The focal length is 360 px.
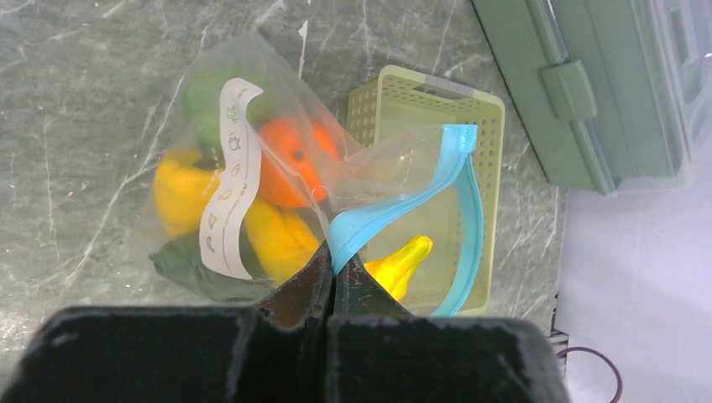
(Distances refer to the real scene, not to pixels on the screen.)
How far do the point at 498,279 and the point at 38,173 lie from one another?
0.64 meters

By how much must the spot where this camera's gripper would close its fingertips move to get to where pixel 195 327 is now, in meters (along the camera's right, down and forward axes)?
(-0.009, -0.006, -0.116)

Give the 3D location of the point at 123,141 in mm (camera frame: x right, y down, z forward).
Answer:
(-219, -59, 339)

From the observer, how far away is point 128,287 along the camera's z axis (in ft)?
1.15

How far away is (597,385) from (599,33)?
2.144ft

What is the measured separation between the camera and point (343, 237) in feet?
0.40

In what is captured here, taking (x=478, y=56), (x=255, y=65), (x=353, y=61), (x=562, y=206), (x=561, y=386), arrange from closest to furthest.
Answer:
1. (x=561, y=386)
2. (x=255, y=65)
3. (x=353, y=61)
4. (x=478, y=56)
5. (x=562, y=206)

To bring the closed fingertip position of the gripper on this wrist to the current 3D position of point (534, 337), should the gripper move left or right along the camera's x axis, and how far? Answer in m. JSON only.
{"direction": "right", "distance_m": 0.023}

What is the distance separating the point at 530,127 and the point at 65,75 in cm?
64.6

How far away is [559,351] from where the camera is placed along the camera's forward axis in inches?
29.70

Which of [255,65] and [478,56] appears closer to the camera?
[255,65]

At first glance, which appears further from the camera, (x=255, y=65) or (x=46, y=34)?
(x=255, y=65)

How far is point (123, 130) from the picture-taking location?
13.34 inches

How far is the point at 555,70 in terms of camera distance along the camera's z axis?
0.52 meters

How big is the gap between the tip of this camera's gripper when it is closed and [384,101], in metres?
0.37

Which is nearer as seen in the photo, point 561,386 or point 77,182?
point 561,386

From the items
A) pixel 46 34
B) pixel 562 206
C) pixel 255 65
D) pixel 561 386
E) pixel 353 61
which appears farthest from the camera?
pixel 562 206

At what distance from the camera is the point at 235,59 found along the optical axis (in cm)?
38.1

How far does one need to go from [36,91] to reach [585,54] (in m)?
0.62

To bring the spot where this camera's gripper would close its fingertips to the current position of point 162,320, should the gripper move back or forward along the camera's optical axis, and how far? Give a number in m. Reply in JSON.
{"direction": "back", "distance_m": 0.115}

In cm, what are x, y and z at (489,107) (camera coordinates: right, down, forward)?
(18.2, -13.0, 48.7)

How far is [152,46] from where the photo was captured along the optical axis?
0.35 m

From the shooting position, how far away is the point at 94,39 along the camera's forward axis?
32.3cm

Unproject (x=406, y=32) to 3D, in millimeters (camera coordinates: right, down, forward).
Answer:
(72, -238, 501)

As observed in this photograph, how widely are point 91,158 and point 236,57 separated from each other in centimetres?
17.0

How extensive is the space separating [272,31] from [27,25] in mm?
214

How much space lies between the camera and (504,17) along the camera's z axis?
52.9 cm
